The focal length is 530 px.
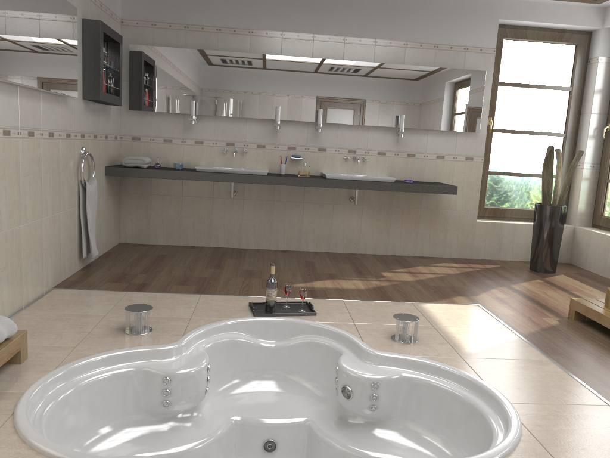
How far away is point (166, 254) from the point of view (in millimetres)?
4869

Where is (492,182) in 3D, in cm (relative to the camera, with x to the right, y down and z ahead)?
(201, -50, 565)

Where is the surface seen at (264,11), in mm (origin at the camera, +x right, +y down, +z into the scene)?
(-383, -2068, 5031)

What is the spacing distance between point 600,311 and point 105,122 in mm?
4113

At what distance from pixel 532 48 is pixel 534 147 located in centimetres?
102

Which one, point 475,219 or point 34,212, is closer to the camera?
point 34,212

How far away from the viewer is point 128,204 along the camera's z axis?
5.22m

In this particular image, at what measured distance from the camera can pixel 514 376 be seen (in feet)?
8.59

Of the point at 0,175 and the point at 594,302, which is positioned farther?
the point at 594,302

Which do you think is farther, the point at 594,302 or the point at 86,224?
the point at 86,224

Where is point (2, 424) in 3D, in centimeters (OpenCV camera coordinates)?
(-110, 71, 192)

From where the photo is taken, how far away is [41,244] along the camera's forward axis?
134 inches

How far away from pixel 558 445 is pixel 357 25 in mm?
4201

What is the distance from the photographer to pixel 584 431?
212 cm

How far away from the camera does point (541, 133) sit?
5.58m

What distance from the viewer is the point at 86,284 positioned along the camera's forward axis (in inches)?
148

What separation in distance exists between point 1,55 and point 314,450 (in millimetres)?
2556

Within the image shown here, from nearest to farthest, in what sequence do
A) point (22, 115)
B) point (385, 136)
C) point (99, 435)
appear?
point (99, 435), point (22, 115), point (385, 136)

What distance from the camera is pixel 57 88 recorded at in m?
3.33

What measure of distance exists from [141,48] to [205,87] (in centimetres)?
68

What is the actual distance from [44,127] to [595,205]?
17.0ft

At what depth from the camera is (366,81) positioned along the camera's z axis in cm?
512

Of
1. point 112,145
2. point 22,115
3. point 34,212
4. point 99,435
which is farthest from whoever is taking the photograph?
point 112,145
